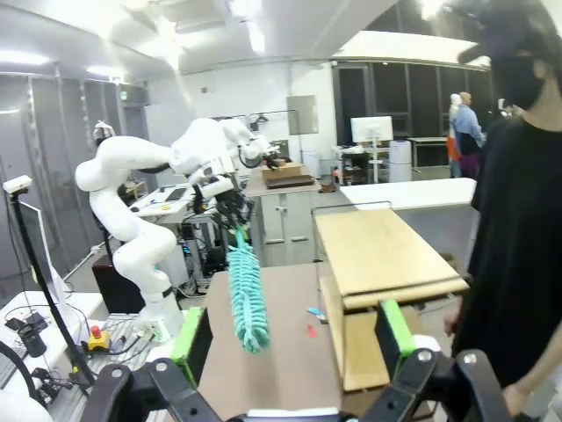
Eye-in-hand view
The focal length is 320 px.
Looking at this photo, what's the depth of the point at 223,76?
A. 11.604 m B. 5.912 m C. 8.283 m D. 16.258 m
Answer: B
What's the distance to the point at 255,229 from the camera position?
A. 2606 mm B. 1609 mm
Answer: A
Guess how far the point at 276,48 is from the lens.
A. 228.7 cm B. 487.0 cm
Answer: B
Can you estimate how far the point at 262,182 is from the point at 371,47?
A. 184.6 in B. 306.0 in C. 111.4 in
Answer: A
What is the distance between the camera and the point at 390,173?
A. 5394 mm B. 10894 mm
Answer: A
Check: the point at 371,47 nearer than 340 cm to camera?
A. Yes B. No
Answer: B
